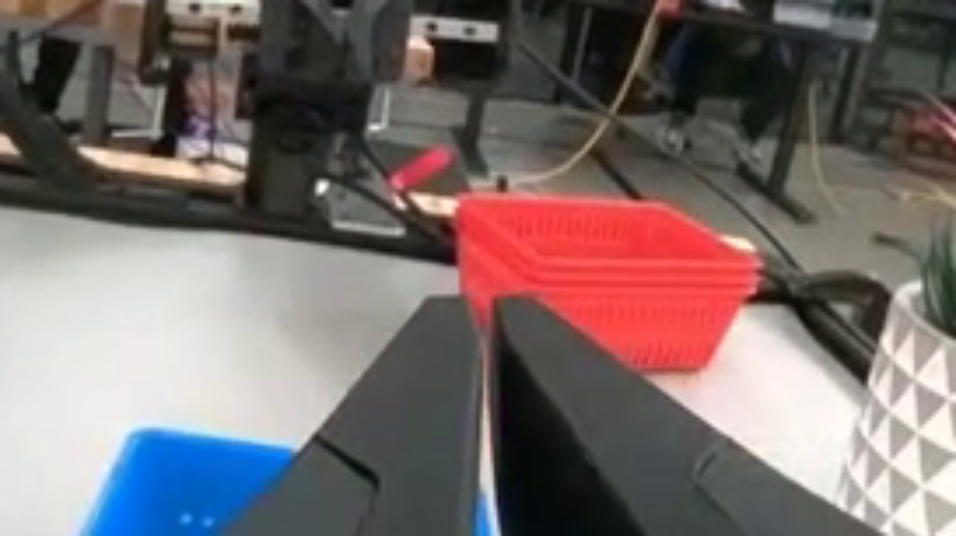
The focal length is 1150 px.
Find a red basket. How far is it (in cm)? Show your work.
Location: (632, 271)
Edge pixels: (455, 230), (738, 310)
Apparent size = sqrt((738 - 455)^2 + (310 - 230)^2) = 294 px
Real size: about 16.7 cm
Distance from the camera = focal length * real size / apparent size = 1150 * 16.7 / 294 = 65.3 cm
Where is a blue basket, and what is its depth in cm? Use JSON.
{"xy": [187, 481], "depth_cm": 35.7}
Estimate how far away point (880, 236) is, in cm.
418.0
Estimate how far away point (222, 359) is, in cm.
57.1
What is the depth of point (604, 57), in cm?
469.8
